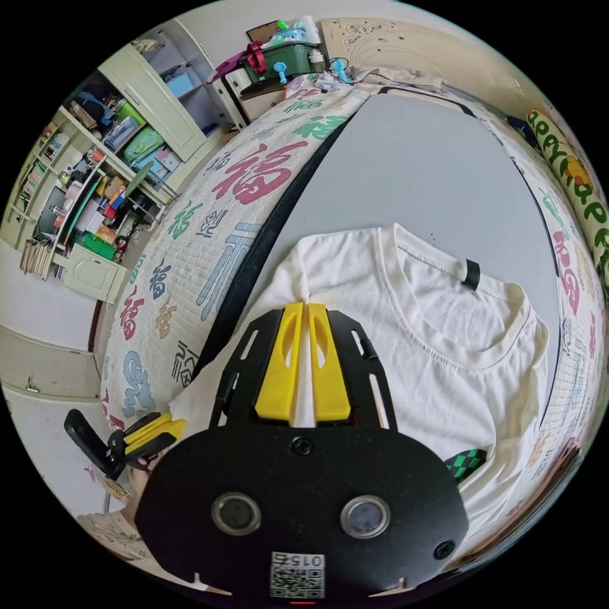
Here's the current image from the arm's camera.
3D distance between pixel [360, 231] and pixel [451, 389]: 21.5 centimeters
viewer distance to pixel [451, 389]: 13.9 centimeters
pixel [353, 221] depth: 22.3 centimeters
